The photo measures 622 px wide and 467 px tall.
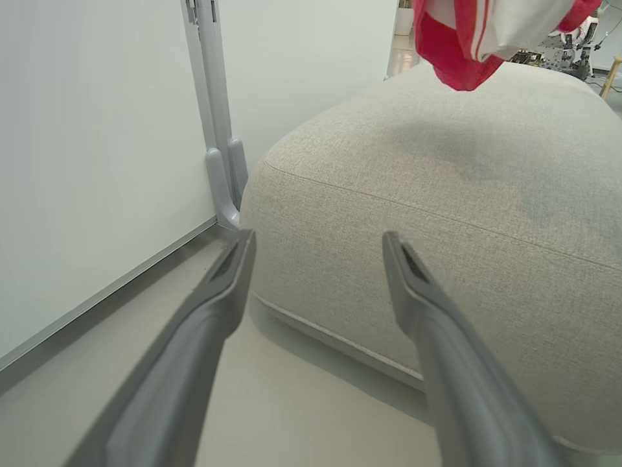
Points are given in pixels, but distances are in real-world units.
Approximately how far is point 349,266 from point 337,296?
0.051 m

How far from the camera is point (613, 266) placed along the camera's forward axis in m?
0.268

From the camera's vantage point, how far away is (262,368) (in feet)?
1.726

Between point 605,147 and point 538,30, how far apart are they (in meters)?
0.250

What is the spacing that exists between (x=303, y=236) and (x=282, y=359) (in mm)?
265

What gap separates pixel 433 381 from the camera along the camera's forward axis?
73 millimetres

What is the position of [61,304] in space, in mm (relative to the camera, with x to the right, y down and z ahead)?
(-394, 113, 489)

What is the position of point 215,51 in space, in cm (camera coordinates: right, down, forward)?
(-18.0, -34.4, 58.1)

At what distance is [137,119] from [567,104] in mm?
732

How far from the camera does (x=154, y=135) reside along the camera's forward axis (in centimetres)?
53.1

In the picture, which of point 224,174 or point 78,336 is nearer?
point 78,336

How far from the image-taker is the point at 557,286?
0.281 m

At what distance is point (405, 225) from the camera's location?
32.9cm

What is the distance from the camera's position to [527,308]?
0.960 feet

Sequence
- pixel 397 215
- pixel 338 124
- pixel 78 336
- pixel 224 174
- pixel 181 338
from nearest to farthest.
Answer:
1. pixel 181 338
2. pixel 397 215
3. pixel 338 124
4. pixel 78 336
5. pixel 224 174

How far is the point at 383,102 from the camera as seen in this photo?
0.513 meters

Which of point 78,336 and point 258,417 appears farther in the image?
point 78,336

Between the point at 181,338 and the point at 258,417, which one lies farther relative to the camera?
the point at 258,417

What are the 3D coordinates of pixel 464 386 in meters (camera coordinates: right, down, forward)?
(0.031, 0.031, 0.063)

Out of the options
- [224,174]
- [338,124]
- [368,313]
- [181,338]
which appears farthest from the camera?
[224,174]

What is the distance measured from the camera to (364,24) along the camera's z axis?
102.5cm

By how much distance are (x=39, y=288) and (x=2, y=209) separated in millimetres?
132

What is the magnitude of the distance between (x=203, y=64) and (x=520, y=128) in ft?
1.757
